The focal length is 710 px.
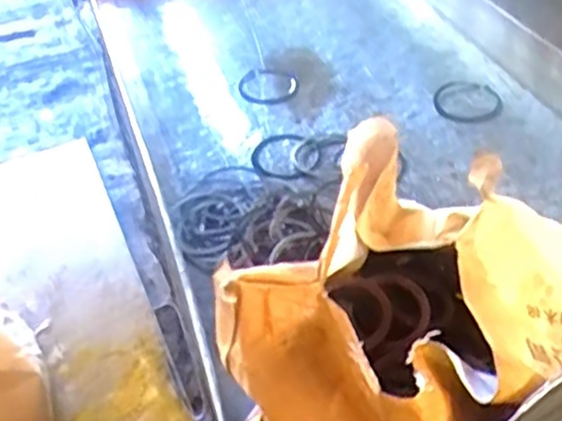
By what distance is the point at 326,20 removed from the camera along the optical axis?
1.445 m

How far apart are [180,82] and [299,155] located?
0.975 ft

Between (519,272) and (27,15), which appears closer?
(519,272)

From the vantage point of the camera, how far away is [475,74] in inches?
50.33

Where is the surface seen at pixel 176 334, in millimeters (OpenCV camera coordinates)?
(-155, 185, 1071)

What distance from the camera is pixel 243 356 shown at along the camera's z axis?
63.4 centimetres

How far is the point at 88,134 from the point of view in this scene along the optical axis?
55.95 inches

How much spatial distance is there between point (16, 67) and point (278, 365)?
124.5 centimetres

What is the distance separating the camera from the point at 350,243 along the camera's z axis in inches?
28.60

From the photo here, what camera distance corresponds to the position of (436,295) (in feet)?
2.486

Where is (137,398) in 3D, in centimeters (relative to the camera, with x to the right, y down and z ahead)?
(-19.8, 26.1, 100.5)

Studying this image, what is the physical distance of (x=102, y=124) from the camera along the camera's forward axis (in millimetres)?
1441

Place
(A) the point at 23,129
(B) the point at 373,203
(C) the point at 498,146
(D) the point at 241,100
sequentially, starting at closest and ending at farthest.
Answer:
1. (B) the point at 373,203
2. (C) the point at 498,146
3. (D) the point at 241,100
4. (A) the point at 23,129

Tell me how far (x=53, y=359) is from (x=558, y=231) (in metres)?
0.734

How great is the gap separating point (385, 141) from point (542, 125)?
0.510m

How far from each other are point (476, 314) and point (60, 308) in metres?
0.735

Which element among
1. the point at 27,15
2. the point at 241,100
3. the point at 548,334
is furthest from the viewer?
the point at 27,15

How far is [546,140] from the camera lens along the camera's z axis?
1.129 m

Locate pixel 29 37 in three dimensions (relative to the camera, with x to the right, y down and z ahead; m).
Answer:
(-0.613, -0.422, 1.734)

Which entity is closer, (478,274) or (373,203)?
(478,274)

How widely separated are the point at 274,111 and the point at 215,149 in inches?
5.55

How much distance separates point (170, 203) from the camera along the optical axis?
1058mm

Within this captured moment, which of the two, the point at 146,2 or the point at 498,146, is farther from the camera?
the point at 146,2
